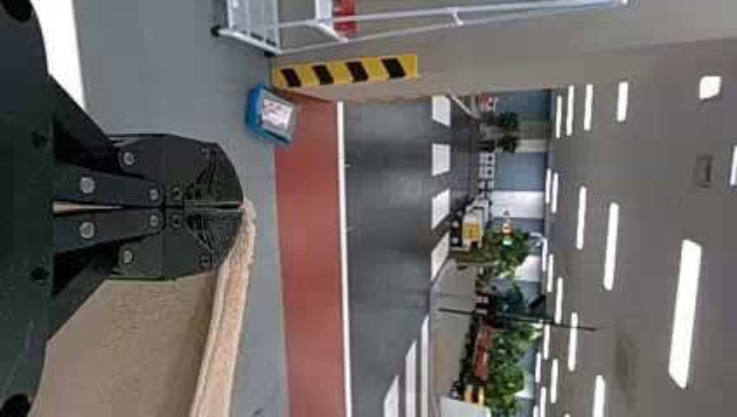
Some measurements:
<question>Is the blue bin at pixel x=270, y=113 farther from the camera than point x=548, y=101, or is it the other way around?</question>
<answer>point x=548, y=101</answer>
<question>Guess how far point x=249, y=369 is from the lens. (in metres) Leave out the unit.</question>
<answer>1.92</answer>
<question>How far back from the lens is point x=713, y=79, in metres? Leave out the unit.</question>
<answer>2.86</answer>
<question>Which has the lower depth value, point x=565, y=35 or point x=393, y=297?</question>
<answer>point x=565, y=35</answer>
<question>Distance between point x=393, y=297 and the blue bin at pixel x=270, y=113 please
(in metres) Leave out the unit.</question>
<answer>3.10</answer>
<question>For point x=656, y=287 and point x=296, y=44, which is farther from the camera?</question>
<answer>point x=656, y=287</answer>
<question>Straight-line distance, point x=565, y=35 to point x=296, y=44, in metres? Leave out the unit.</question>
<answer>1.24</answer>
